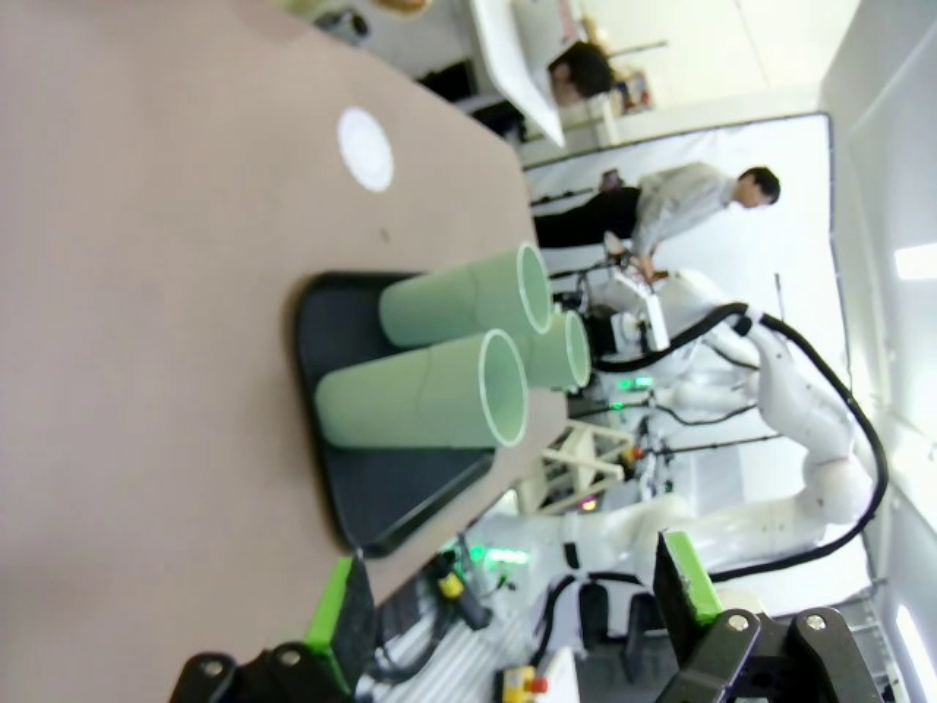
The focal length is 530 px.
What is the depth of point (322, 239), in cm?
47.4
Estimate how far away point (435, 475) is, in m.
0.594
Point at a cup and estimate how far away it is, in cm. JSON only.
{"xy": [454, 394], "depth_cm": 36.4}
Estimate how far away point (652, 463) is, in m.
2.662
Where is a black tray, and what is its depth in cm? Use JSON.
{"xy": [385, 491], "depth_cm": 50.5}
